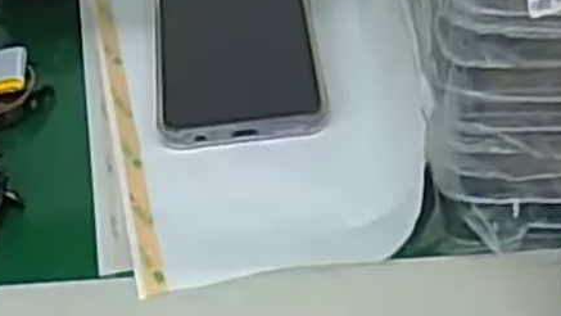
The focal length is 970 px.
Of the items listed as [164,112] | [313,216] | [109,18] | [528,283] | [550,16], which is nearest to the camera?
[550,16]

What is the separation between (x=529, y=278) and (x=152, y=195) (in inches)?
6.26

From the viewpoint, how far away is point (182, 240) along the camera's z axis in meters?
0.39

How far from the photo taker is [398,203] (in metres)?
0.39

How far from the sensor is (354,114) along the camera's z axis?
0.43 metres

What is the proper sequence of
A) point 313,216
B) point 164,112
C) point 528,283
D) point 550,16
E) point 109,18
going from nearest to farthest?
point 550,16 → point 528,283 → point 313,216 → point 164,112 → point 109,18

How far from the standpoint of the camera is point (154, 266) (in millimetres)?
372

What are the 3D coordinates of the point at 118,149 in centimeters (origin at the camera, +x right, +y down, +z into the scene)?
(-7.3, -0.4, 43.7)

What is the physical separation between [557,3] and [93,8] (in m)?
0.29

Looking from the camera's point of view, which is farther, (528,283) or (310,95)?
(310,95)

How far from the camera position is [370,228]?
38.9cm

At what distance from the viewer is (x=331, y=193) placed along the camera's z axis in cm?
40.5

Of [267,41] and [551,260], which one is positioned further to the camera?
[267,41]

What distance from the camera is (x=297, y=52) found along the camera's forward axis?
465 mm

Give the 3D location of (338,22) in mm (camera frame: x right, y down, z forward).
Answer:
(28, -66, 472)

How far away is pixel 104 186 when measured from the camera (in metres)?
0.42

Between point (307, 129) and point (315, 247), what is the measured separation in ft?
0.22

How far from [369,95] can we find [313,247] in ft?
0.28

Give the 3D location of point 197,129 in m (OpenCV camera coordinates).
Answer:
(-0.038, -0.013, 0.436)

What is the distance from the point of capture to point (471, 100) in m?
0.33

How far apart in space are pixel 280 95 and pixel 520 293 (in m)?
0.15

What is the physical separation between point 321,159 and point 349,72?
51 mm

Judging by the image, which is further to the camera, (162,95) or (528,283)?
(162,95)
